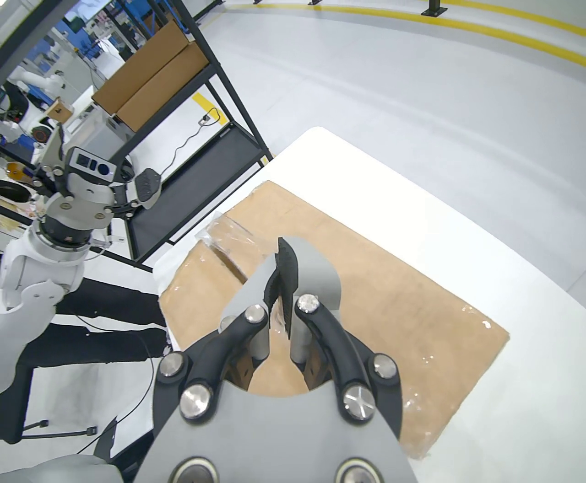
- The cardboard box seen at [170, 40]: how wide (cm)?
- approximately 6.9 cm
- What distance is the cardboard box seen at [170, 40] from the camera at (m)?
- approximately 0.568 m
